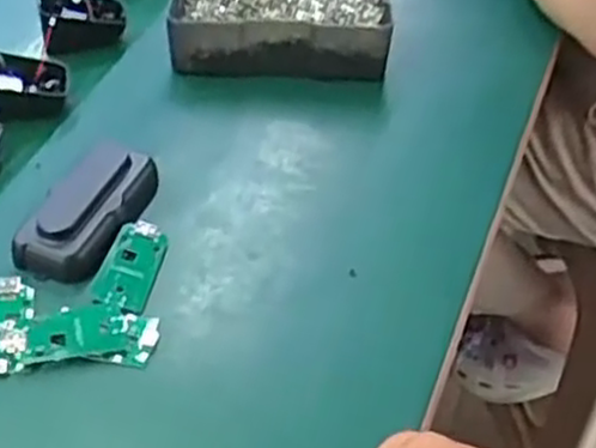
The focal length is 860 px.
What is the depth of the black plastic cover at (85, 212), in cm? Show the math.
Opposite edges: (136, 152), (37, 277)
Actual span ~ 9.7 cm
Apparent span = sqrt((136 - 37)**2 + (277 - 152)**2) = 159 px
Depth = focal length * actual span / apparent span = 860 * 9.7 / 159 = 52.5 cm
